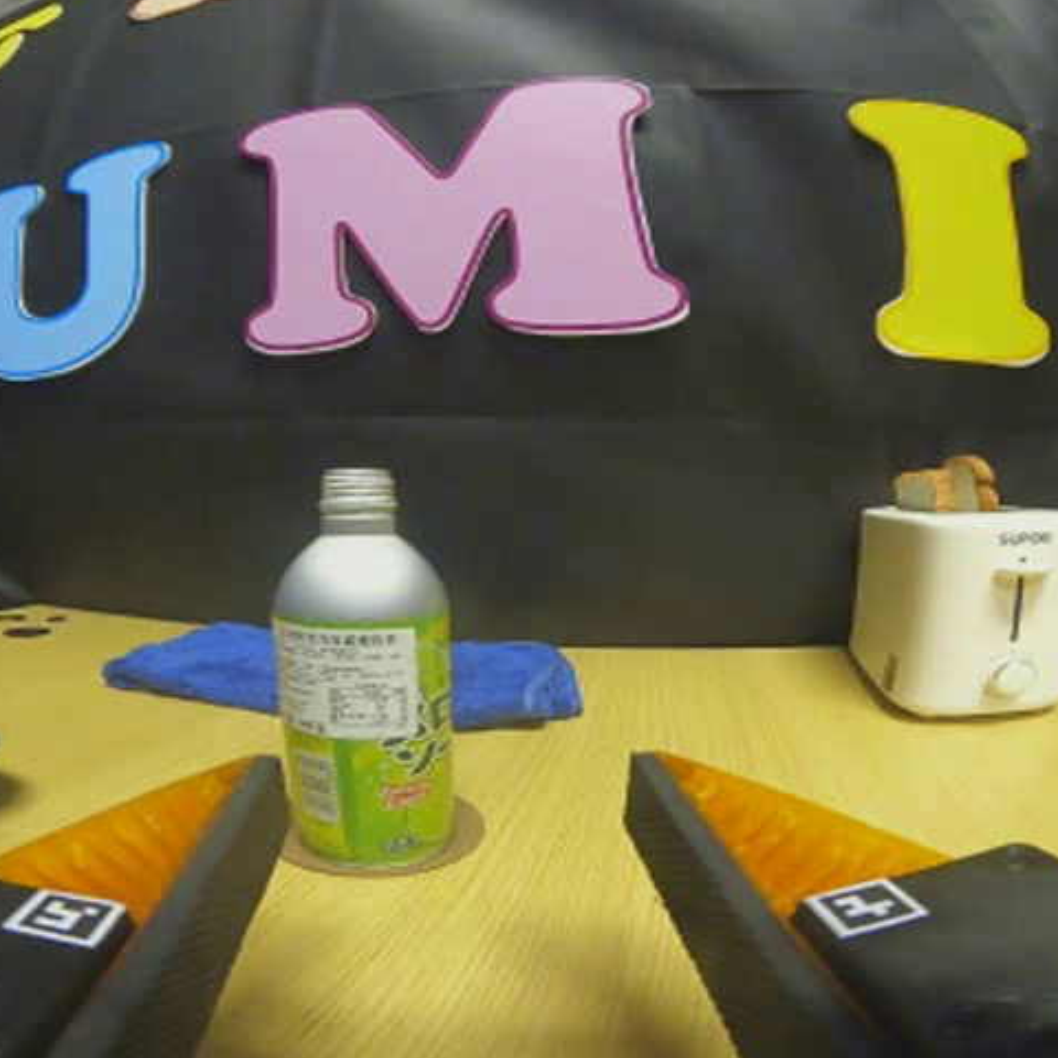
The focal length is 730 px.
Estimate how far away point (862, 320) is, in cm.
45.8
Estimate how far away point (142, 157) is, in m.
0.613
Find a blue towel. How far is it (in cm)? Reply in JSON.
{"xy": [505, 673], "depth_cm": 47.5}
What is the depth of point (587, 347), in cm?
53.1
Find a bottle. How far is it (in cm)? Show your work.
Position in the image: (360, 589)
Opposite edges: (279, 671), (449, 666)
Size in the image = √((449 − 279)² + (671 − 666)²) = 170 px
Actual size ≈ 6.0 cm
Distance = focal length × actual size ÷ size in the image = 730 × 6.0 ÷ 170 = 25.8 cm
